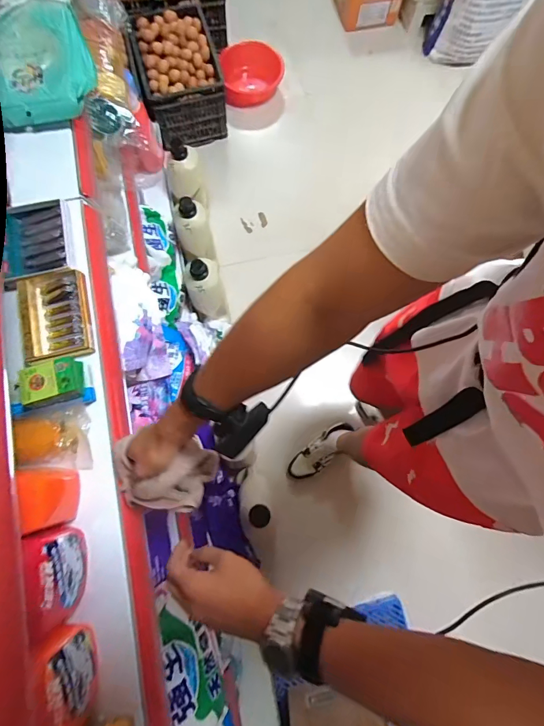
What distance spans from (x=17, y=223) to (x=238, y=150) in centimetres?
144.8

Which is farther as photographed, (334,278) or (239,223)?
(239,223)

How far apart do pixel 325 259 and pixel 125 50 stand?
1818 mm

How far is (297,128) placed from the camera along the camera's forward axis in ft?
6.436

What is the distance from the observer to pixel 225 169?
5.929 feet

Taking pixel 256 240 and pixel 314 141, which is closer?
pixel 256 240

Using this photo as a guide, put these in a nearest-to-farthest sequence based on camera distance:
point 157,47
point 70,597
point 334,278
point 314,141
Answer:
1. point 334,278
2. point 70,597
3. point 157,47
4. point 314,141

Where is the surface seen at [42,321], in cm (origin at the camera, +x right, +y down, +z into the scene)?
(-36.5, -6.6, 59.6)

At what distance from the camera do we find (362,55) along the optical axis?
200.5 centimetres

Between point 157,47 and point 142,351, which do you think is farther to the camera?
point 157,47

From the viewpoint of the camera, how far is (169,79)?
5.167 feet

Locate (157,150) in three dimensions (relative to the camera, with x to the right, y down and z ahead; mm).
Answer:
(-454, -845, 1494)

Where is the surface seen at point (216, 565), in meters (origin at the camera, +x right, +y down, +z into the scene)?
(-0.063, 0.231, 0.430)

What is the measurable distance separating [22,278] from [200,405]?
417mm

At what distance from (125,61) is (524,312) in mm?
1918

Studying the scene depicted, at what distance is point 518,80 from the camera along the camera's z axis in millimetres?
161

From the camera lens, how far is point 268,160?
6.245 ft

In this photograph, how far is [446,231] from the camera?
0.199 meters

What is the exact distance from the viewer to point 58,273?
597mm

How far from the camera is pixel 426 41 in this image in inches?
78.62

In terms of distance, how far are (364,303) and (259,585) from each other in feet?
1.030

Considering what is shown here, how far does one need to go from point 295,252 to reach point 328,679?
60.61 inches

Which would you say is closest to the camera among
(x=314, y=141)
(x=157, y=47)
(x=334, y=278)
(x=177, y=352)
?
(x=334, y=278)
